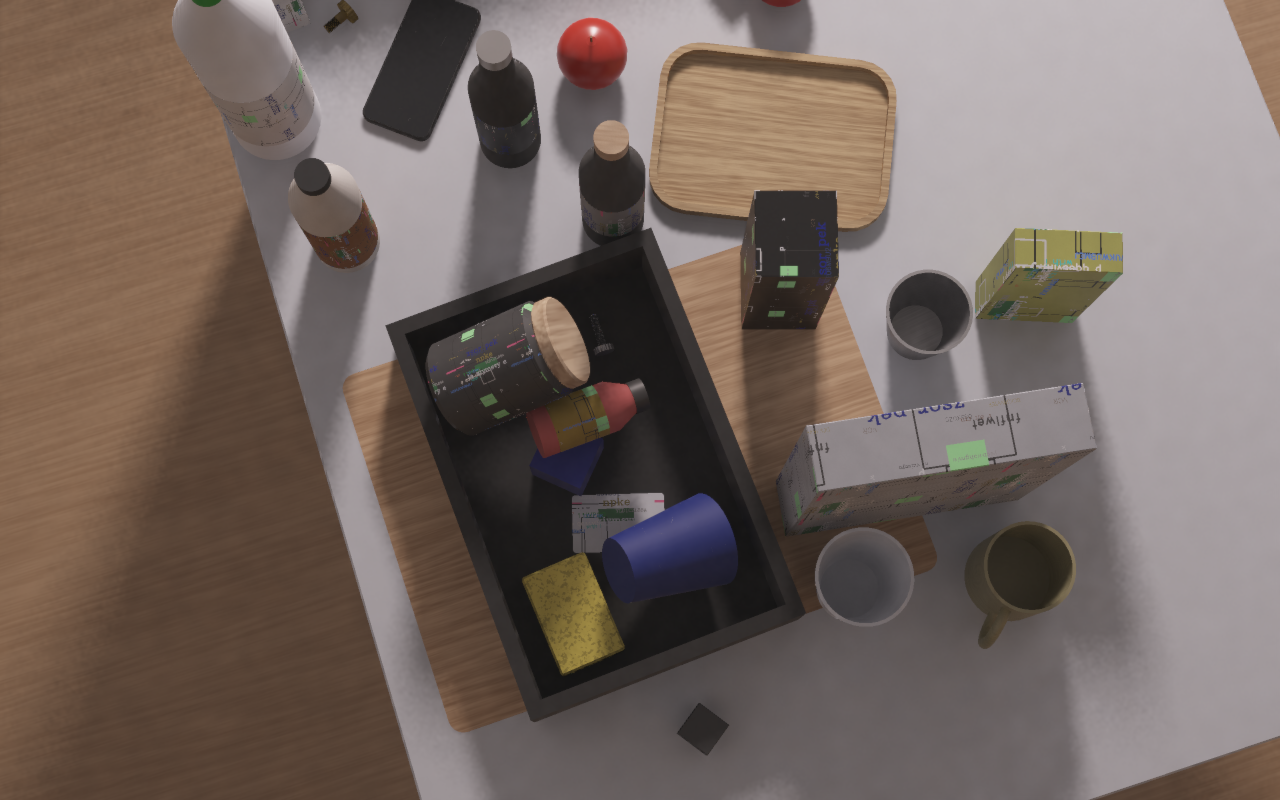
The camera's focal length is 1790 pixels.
So how far away from us is the box located at <932, 459> in this picture? Report lengths in m.
=> 1.39 m
How far away from the viewer does the bolt located at <341, 16> sit? Report lengths in m.
=> 1.75 m
Please report the distance between the lens and the bottle located at <586, 415>. Report lengths in m.
=> 1.59 m
What's the as-the-crow-flies distance from the bottle located at <586, 415> to the box located at <932, 459>? Report lengths in m.
=> 0.34 m
